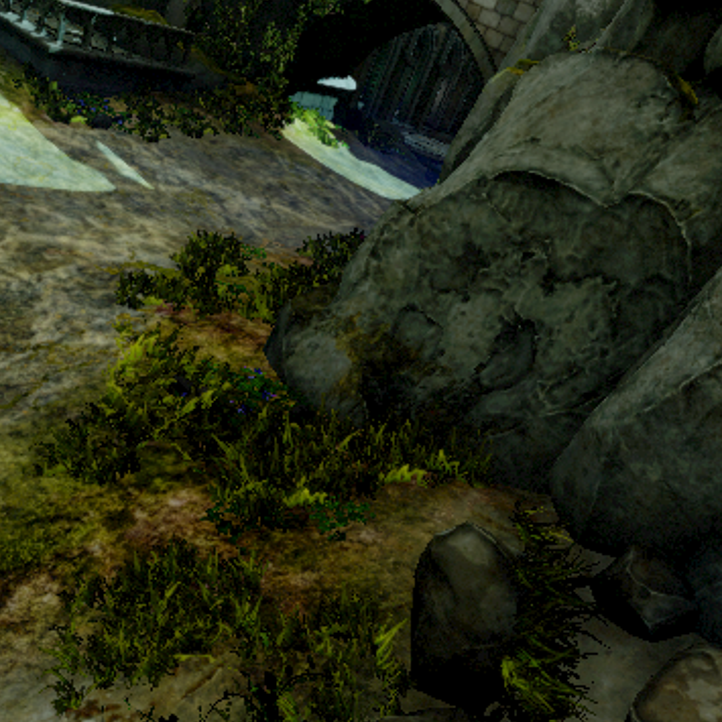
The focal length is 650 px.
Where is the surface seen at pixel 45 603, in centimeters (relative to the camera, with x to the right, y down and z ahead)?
(-208, 157, 439)

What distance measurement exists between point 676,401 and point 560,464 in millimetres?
1079

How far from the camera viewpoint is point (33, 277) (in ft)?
26.8

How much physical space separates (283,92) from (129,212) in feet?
37.0

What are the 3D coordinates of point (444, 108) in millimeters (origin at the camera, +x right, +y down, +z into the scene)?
(4467, -13653, 33998)

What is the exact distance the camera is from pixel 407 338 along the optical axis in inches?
273

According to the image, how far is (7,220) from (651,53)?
864 cm

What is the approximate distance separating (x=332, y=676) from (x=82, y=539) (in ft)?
7.18

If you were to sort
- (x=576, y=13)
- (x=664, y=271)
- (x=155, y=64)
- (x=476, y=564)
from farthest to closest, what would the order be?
(x=155, y=64) → (x=576, y=13) → (x=664, y=271) → (x=476, y=564)

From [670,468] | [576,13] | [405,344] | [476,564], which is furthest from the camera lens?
[576,13]

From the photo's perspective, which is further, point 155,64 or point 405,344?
point 155,64

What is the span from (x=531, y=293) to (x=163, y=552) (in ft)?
13.2

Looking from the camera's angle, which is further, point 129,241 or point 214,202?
point 214,202

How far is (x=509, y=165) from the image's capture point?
6504 mm

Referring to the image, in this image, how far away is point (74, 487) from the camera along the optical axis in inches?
211

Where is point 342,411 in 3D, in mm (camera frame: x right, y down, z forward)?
(-186, 468, 6448)

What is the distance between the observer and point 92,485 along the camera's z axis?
5.38 meters

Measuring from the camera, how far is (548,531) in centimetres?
366

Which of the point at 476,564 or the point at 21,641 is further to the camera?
the point at 21,641

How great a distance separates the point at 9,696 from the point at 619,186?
5.88 metres

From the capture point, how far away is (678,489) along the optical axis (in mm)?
3939

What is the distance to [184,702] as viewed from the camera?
3778 millimetres

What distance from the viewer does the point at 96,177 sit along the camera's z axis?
11507 mm
